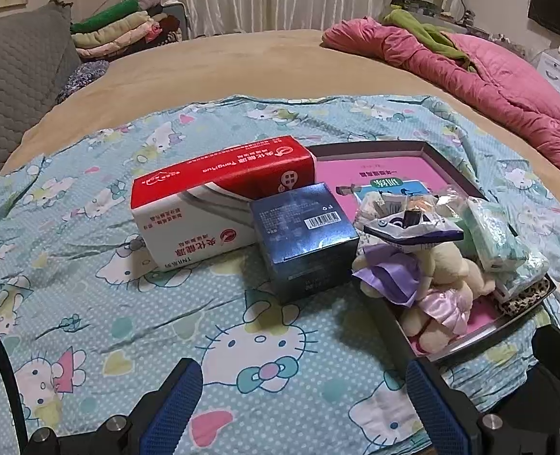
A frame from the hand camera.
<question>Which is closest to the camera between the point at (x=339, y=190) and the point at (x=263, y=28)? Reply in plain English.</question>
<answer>The point at (x=339, y=190).</answer>
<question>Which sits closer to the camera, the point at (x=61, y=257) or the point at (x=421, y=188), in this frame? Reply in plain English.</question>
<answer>The point at (x=61, y=257), I think.</answer>
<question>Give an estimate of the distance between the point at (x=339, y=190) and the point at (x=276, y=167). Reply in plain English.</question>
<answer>12.3 centimeters or so.</answer>
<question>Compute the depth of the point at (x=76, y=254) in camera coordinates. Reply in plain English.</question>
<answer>30.9 centimeters.</answer>
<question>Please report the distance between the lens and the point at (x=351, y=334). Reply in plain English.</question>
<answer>The point at (x=351, y=334) sits about 23.9 centimeters away.</answer>
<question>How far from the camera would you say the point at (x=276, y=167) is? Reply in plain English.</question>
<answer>I'd say 27.0 centimeters.</answer>
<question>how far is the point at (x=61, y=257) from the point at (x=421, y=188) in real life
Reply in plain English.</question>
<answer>That's roughly 48.8 centimeters.</answer>
